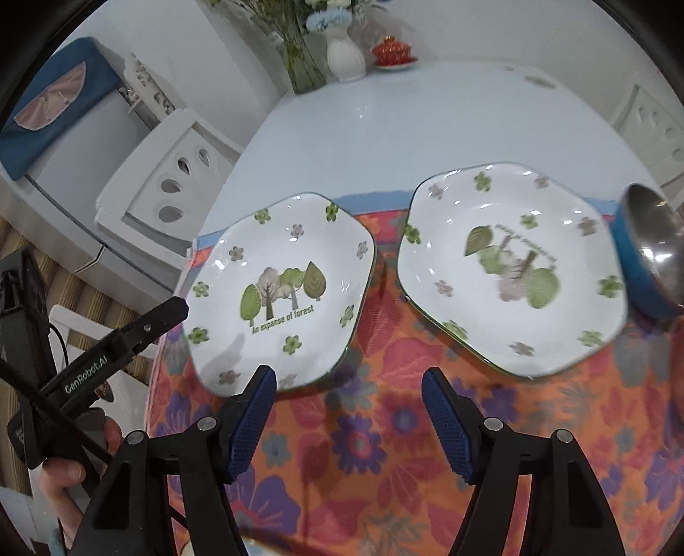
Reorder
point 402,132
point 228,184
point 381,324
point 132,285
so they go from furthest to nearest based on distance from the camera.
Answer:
point 132,285, point 228,184, point 402,132, point 381,324

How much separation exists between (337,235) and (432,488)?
0.687 ft

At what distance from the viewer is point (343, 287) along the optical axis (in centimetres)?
20.8

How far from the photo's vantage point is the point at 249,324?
0.233 m

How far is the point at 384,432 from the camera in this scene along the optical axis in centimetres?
16.3

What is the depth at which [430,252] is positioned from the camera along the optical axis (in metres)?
0.195

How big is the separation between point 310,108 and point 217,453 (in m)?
0.618

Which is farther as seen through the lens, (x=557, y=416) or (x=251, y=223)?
(x=251, y=223)

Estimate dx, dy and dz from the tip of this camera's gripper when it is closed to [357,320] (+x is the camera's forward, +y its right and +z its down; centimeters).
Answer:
(3.9, 0.7, -2.6)

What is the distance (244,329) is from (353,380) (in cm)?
11.3

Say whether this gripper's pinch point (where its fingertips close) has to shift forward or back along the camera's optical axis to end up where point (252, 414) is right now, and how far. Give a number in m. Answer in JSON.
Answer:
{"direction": "back", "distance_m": 0.048}

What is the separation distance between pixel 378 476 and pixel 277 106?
777mm

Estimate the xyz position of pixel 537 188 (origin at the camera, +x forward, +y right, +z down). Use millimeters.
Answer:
(177, 178, -107)

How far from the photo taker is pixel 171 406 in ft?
0.740

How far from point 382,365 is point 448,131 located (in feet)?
1.058

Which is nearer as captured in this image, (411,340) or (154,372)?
(411,340)

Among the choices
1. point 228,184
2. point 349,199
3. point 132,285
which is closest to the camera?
point 349,199

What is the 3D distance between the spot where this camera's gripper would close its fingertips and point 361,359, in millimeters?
62

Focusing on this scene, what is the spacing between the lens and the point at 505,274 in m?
0.177

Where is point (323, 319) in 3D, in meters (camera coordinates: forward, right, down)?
(0.207, -0.016, 0.012)

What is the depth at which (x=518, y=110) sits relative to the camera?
0.911 feet

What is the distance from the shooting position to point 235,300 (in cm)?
25.0

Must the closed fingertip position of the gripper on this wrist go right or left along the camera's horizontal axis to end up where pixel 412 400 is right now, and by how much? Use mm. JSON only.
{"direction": "right", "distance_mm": 45}

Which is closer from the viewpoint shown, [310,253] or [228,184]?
[310,253]

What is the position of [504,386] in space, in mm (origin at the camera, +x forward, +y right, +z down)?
(150, 108, 56)

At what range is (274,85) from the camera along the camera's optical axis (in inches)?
20.88

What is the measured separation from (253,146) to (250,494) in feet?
1.861
